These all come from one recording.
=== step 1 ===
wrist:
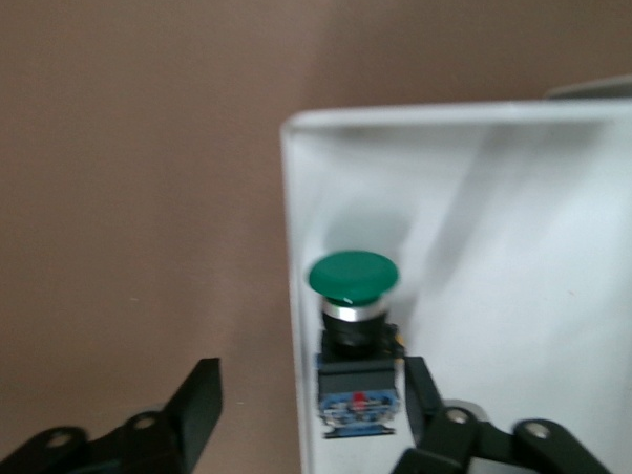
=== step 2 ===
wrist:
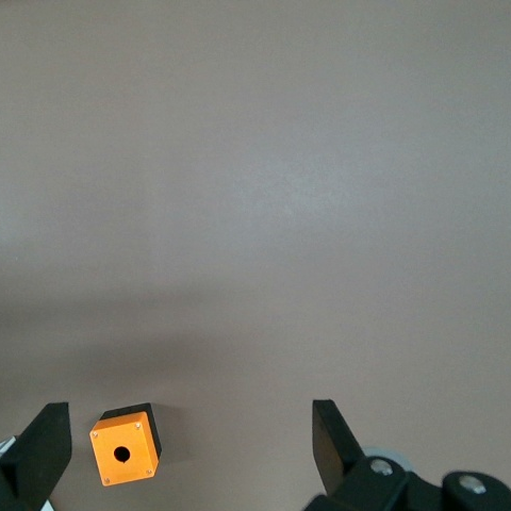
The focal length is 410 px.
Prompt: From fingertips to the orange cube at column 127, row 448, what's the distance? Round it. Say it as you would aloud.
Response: Forty-four centimetres

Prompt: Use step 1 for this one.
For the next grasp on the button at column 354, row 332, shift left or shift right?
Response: Right

